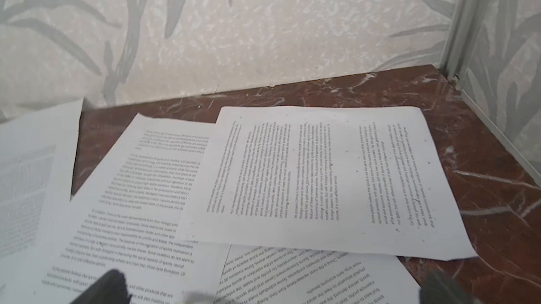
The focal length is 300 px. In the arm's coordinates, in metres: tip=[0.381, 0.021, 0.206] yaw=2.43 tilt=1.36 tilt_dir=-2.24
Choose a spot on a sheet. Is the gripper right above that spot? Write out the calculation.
Sheet: at (313, 178)
Where the gripper would land: below the image
Offset right in the image ≈ 0.023 m
Offset up in the image ≈ 0.191 m
Image right, in the arm's axes = (cos(yaw), sin(yaw)) = (cos(2.43), sin(2.43)) = (-0.757, 0.653)
Image up, in the arm's axes = (-sin(yaw), cos(yaw)) = (-0.653, -0.757)
Move = offset right * image right + offset up * image up = 0.023 * (-0.757, 0.653) + 0.191 * (-0.653, -0.757) = (-0.142, -0.130) m
Target = tip + move = (0.381, 0.021) + (-0.142, -0.130) = (0.239, -0.109) m
Distance to move = sqrt((-0.142)^2 + (-0.130)^2) = 0.193 m
Lined up (within 0.02 m)? 0.193 >= 0.02, so no
